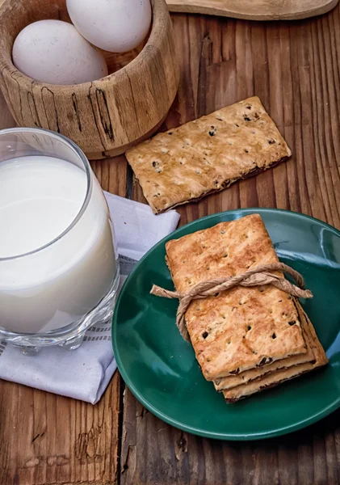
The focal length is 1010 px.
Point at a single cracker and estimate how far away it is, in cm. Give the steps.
Position in the image: (207, 154)
Endpoints: (139, 182), (276, 128)
Size in pixels = √((276 - 139)² + (182 - 128)²) = 147 px
Actual size ≈ 9.4 cm
Distance from the camera = focal length × actual size / size in pixels = 1010 × 9.4 / 147 = 64.6 cm
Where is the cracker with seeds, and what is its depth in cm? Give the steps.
Position in the image: (238, 308)
Endpoints: (211, 227), (258, 368)
Size in pixels = √((258 - 211)² + (368 - 227)²) = 149 px
Actual size ≈ 7.9 cm
Distance from the camera = focal length × actual size / size in pixels = 1010 × 7.9 / 149 = 53.6 cm
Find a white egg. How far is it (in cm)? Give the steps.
Position in the image: (56, 54)
Endpoints: (14, 41), (107, 69)
Size in pixels = √((107 - 14)² + (69 - 41)²) = 97 px
Actual size ≈ 5.9 cm
Distance from the camera = focal length × actual size / size in pixels = 1010 × 5.9 / 97 = 61.4 cm
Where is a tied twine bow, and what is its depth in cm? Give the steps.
Position in the image: (231, 282)
Endpoints: (152, 293), (300, 276)
Size in pixels = √((300 - 152)² + (293 - 276)²) = 149 px
Actual size ≈ 8.0 cm
Distance from the camera = focal length × actual size / size in pixels = 1010 × 8.0 / 149 = 54.2 cm
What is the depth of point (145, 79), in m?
0.615
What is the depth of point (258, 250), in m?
0.548
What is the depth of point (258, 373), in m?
0.523
